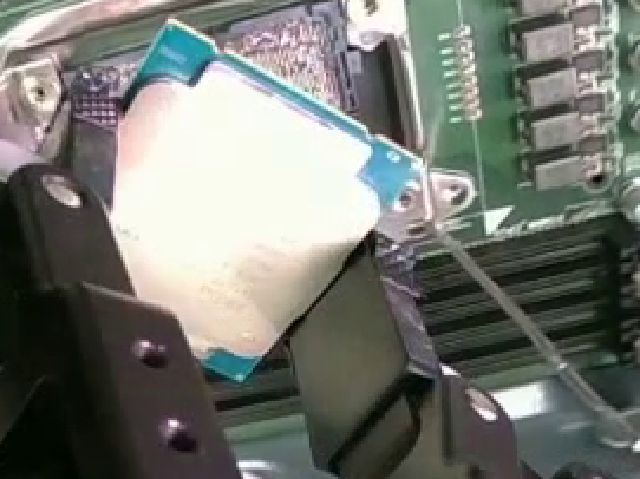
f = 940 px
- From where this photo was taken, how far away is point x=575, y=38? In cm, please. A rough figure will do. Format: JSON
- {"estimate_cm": 21}
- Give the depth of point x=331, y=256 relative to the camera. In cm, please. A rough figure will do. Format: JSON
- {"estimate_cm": 15}
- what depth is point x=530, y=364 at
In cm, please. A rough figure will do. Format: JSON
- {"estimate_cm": 25}
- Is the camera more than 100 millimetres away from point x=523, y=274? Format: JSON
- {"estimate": true}
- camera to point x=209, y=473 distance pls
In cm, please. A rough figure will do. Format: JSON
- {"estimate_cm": 7}
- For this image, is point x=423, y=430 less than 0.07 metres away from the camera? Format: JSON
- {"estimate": false}
